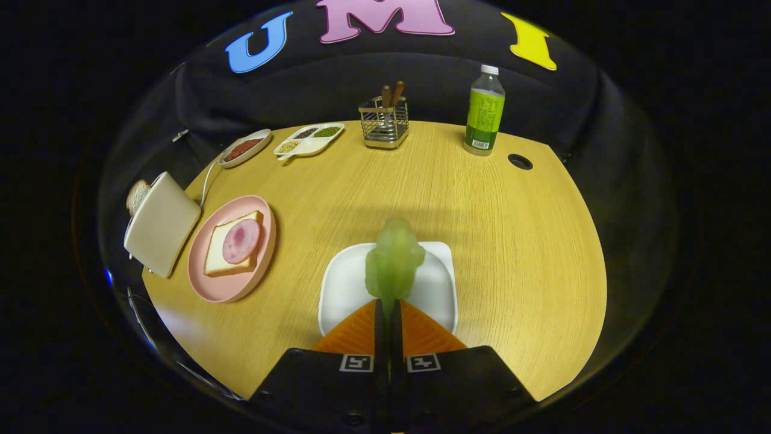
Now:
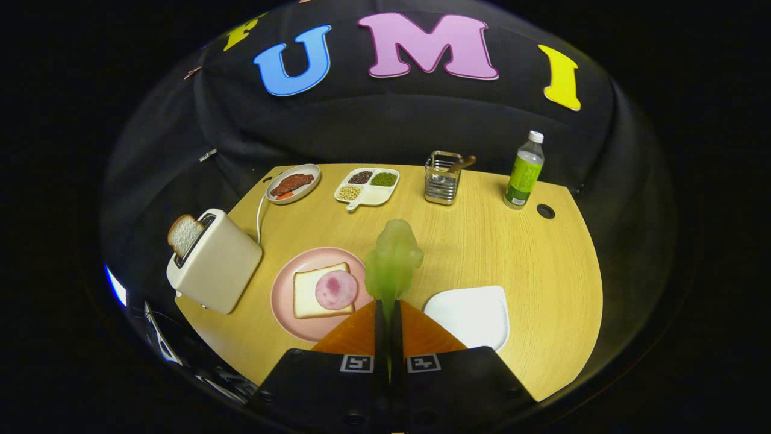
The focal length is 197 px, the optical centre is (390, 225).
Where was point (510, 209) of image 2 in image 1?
[471, 155]
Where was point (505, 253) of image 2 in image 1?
[458, 200]
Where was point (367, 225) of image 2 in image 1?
[296, 174]
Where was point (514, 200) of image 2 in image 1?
[475, 143]
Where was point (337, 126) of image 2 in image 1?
[291, 90]
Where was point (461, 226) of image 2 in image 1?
[402, 170]
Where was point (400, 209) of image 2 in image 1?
[335, 157]
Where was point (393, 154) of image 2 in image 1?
[345, 112]
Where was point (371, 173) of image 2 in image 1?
[316, 129]
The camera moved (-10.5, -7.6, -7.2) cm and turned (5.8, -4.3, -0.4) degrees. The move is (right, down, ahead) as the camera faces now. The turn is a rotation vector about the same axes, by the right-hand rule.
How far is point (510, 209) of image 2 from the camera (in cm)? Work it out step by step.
Same point in image 1: (471, 155)
Lens distortion: too large to triangulate
Depth by eye ≈ 41.2 cm
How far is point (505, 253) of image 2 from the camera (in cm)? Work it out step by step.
Same point in image 1: (458, 200)
Lens distortion: too large to triangulate
Depth by eye ≈ 33.4 cm
